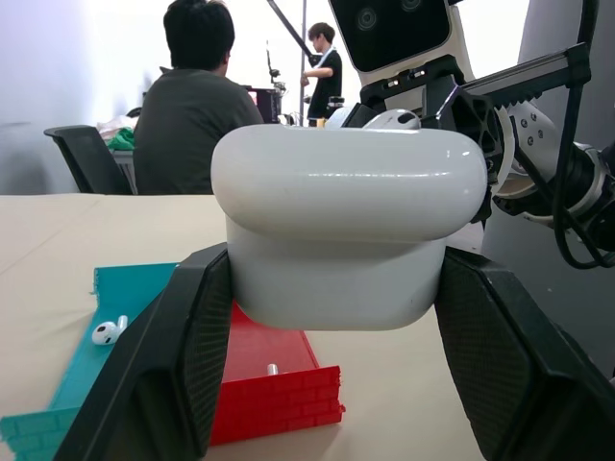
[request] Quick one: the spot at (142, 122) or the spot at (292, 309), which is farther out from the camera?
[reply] The spot at (142, 122) lies farther out.
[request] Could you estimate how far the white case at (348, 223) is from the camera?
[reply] Approximately 2.9 inches.
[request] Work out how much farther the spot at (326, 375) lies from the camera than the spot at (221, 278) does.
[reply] Roughly 4.4 inches.
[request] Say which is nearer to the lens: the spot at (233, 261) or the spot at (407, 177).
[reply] The spot at (407, 177) is closer to the camera.
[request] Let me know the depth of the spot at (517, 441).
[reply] I'd say 2.5 inches.
